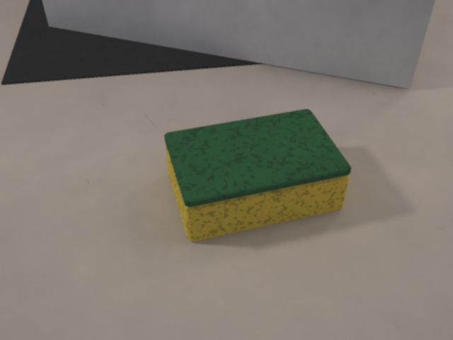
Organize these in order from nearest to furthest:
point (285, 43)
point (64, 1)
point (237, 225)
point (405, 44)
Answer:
point (237, 225) → point (405, 44) → point (285, 43) → point (64, 1)

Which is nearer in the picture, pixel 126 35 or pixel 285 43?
pixel 285 43

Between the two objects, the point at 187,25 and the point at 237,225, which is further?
the point at 187,25

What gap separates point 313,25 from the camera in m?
0.464

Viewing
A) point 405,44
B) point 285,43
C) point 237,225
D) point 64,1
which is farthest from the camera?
point 64,1

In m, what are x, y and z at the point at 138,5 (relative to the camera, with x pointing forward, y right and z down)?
(0.514, -0.091, -0.169)

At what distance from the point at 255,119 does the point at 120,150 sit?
0.379ft

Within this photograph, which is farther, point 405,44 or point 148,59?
point 148,59

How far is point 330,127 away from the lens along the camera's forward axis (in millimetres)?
431

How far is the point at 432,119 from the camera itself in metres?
0.439

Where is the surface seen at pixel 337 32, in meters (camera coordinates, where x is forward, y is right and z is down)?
(0.461, 0.102, -0.127)

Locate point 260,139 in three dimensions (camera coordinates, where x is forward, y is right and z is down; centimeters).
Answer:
(35.4, 2.4, -2.2)

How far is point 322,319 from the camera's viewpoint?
29.1 centimetres

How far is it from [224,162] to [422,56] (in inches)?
11.88

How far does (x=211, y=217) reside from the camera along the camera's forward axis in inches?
12.70

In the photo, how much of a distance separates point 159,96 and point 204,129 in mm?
121

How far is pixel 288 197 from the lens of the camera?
331 millimetres

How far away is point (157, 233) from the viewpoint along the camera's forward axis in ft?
1.118

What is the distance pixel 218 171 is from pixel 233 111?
132mm

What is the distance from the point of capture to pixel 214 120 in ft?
1.439

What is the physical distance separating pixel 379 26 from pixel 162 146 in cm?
22.1

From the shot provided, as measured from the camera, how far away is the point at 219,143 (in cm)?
35.0

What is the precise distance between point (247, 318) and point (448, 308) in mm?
120
